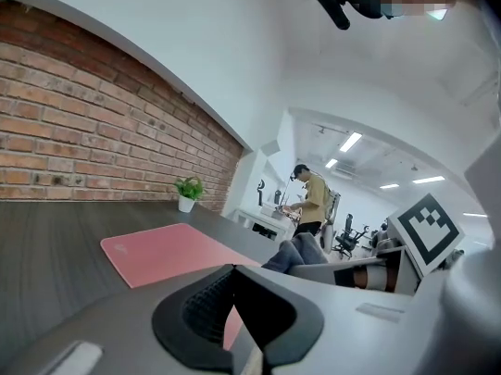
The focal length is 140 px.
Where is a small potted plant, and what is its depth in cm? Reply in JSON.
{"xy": [191, 190], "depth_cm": 83.0}
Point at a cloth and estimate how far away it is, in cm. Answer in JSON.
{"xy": [300, 251], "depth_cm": 17.1}
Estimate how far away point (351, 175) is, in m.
3.925
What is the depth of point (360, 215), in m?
3.715
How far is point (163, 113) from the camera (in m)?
0.660
